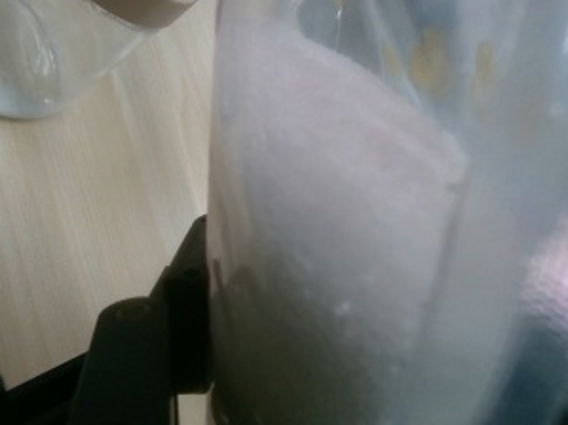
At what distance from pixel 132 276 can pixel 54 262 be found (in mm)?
38

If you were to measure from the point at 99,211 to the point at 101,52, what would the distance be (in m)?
0.075

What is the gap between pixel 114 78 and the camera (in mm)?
236

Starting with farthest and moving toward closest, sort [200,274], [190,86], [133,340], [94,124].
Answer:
1. [190,86]
2. [94,124]
3. [200,274]
4. [133,340]

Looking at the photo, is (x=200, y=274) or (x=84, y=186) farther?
(x=84, y=186)

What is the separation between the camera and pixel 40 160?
17.7cm

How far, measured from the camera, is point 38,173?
174 millimetres

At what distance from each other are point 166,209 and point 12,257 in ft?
0.293

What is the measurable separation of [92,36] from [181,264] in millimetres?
102

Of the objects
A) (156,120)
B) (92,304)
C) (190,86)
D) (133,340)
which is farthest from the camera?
(190,86)

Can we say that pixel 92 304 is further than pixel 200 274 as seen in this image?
Yes

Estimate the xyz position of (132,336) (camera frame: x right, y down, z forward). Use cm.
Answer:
(-2.3, 1.9, 6.3)

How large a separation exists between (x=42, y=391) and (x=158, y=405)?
0.076ft

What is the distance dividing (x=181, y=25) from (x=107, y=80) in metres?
0.119

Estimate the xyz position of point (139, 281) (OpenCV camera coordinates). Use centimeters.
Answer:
(-7.0, 3.4, 19.8)

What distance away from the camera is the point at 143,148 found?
0.234 m

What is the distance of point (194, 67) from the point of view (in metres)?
0.317

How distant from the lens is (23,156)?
17.1 centimetres

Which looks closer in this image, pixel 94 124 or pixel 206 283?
pixel 206 283

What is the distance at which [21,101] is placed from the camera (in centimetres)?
16.7

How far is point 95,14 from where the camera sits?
0.131 metres

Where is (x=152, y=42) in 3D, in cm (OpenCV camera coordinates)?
(-9.0, -11.7, 28.2)

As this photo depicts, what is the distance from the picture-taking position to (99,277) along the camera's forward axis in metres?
0.181
